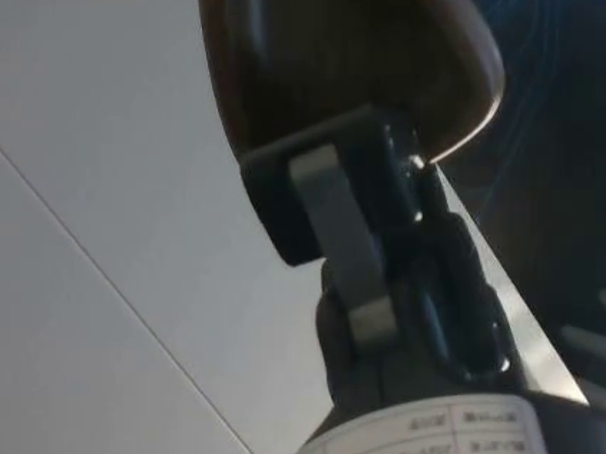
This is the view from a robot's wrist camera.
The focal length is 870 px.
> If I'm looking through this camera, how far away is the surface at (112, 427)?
1.254 m
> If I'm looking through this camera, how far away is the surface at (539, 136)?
2.863 m
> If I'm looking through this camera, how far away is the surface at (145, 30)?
1.195 m
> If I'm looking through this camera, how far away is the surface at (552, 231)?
2.952 m
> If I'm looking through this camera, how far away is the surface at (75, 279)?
1.207 m
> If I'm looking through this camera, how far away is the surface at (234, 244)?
1.290 m
